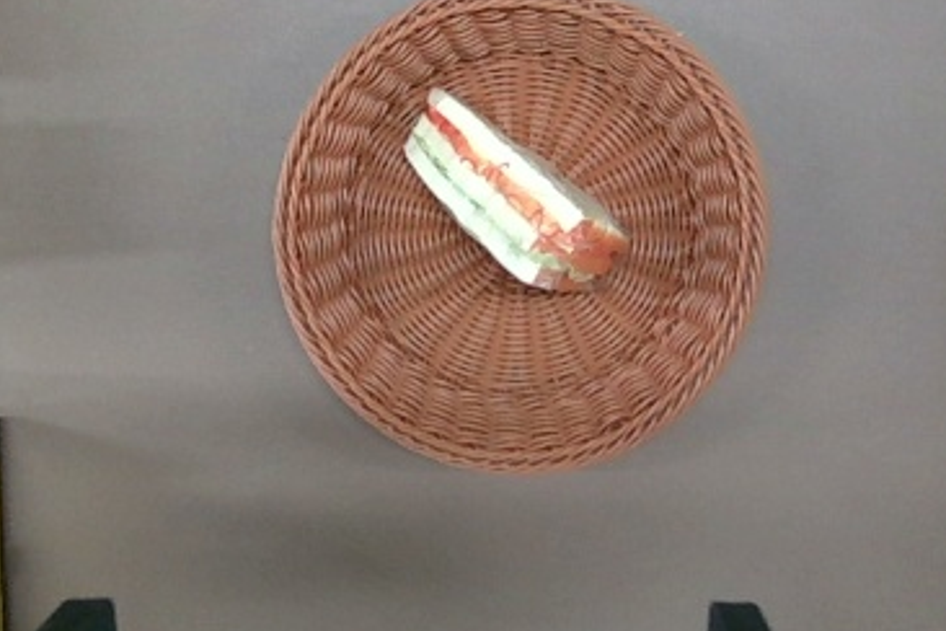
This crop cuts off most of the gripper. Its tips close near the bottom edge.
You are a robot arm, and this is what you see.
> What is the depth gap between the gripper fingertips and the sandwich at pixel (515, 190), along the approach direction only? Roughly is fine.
about 39 cm
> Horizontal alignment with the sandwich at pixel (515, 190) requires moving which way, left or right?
right
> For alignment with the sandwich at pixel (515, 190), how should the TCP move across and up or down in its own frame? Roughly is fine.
3 cm to the right, 5 cm up
